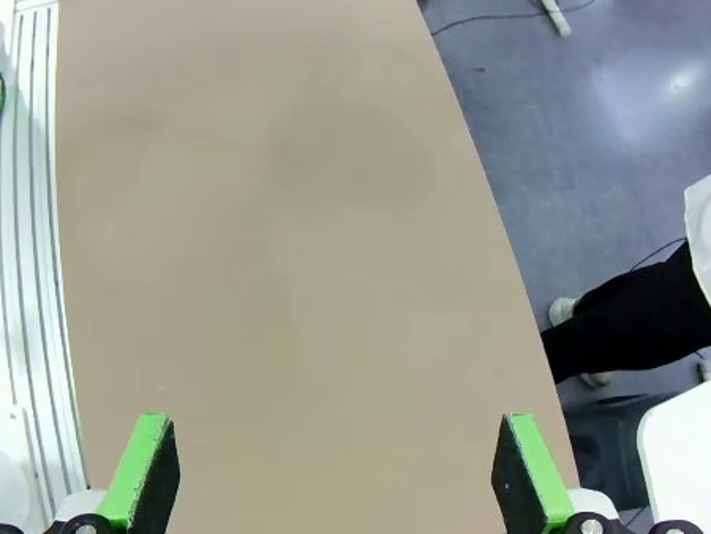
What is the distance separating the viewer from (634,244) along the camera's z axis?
1.953m

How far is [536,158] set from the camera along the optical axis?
1.984 meters

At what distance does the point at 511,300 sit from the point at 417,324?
5.58 inches

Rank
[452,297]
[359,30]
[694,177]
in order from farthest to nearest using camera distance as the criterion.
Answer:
[694,177] > [359,30] > [452,297]

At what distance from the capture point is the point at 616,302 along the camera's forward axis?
3.967ft

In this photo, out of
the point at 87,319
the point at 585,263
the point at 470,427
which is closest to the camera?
the point at 87,319

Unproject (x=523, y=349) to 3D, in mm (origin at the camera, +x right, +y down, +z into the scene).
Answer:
(226, 110, 741)

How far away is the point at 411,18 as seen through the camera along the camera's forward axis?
902mm

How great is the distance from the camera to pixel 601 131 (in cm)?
210.3

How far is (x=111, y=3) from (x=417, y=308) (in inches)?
26.72

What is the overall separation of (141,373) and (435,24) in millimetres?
1930

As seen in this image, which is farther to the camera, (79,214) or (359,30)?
(359,30)

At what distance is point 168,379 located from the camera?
637mm

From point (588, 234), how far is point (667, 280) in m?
0.896

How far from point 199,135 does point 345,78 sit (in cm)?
23.7

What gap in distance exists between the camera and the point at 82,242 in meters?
0.670

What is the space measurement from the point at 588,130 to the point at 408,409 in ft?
5.893

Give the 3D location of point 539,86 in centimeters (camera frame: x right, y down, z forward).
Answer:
(73.4, -71.5, 211.5)

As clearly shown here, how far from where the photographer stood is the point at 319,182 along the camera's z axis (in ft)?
2.500

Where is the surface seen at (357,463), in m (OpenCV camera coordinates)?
(0.005, 0.232, 0.649)

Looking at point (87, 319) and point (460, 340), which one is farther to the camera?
point (460, 340)

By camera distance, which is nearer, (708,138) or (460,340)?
(460,340)

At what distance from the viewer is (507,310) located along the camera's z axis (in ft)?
2.482
